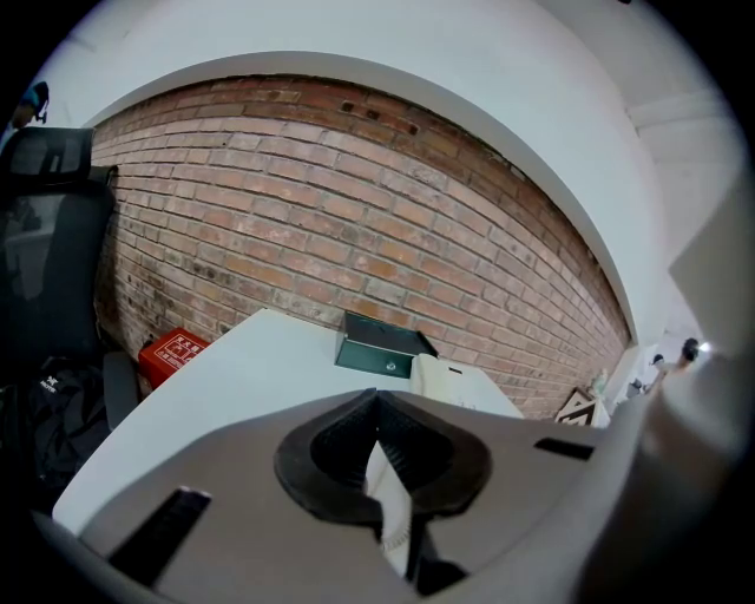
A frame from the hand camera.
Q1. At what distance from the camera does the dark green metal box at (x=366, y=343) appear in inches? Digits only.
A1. 14.8

